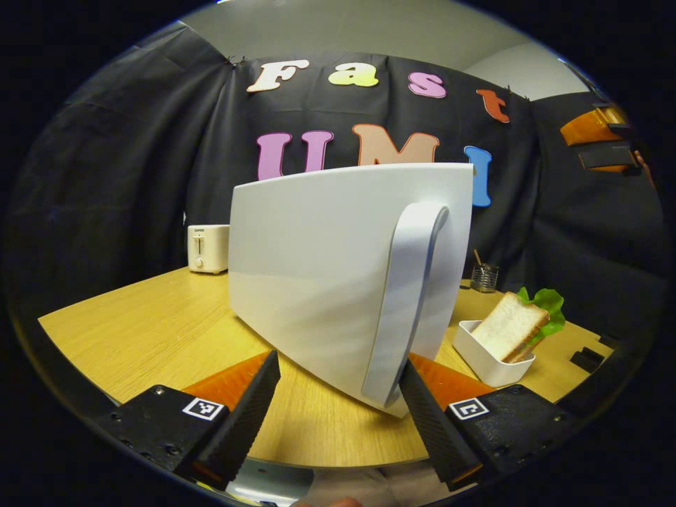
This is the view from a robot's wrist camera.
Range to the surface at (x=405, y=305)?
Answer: About 11.1 centimeters from the camera.
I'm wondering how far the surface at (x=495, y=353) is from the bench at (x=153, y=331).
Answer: Roughly 48.9 centimeters in a straight line.
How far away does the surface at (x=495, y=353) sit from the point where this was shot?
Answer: Maybe 20.8 centimeters.
